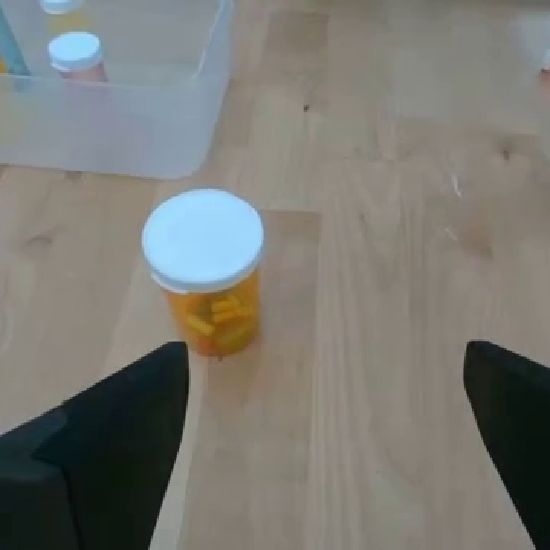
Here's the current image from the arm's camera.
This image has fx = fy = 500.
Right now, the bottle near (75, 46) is 233 millimetres from the gripper tips.
